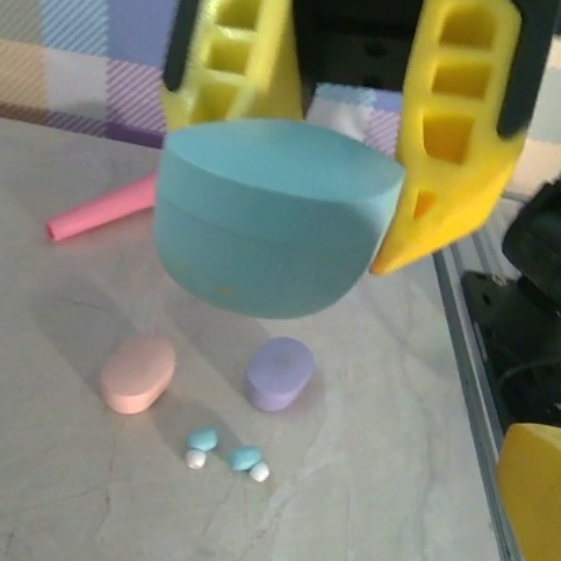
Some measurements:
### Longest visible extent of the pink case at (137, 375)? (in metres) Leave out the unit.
0.060

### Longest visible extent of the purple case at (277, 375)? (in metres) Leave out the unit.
0.060

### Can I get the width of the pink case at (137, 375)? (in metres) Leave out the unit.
0.042

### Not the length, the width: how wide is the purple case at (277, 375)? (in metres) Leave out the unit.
0.042

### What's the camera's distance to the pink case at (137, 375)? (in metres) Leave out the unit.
0.358

